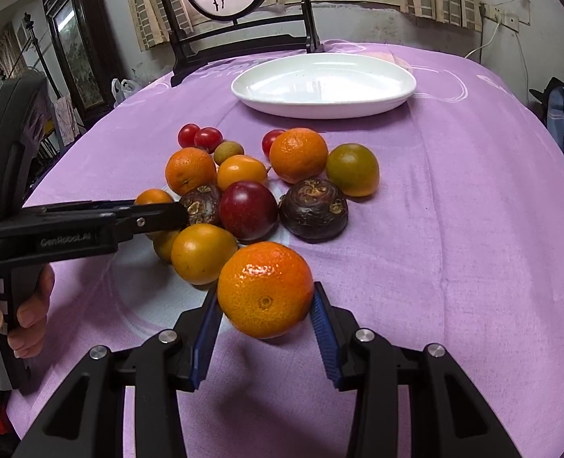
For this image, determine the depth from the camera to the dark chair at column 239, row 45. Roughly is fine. I'd estimate 0.45 meters.
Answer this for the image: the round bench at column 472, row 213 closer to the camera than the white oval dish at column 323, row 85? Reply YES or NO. YES.
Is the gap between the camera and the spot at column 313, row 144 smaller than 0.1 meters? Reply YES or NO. NO.
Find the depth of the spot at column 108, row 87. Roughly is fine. The camera is 1.07 meters from the spot at column 108, row 87.
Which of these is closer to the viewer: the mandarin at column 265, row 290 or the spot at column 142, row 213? The mandarin at column 265, row 290, I think.
